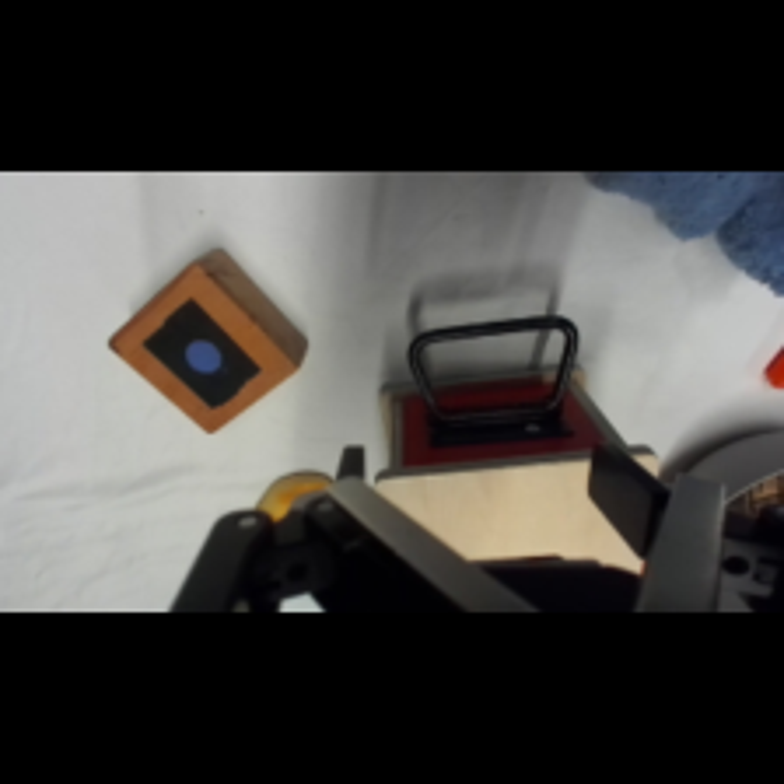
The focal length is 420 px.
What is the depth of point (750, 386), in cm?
33.0
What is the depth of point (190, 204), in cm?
26.9
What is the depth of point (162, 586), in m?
0.44
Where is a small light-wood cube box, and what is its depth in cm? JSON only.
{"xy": [211, 341], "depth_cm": 27.2}
